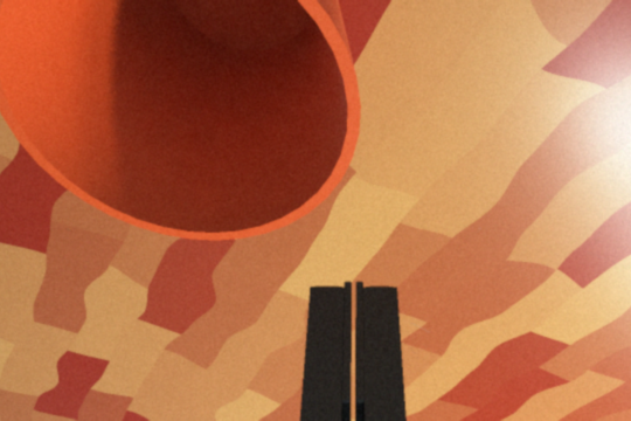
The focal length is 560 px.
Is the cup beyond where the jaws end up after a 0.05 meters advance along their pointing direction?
Yes
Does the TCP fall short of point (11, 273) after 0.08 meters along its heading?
Yes
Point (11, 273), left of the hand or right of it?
Left
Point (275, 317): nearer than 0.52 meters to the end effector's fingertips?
Yes
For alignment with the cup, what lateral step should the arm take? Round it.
0.06 meters to the left
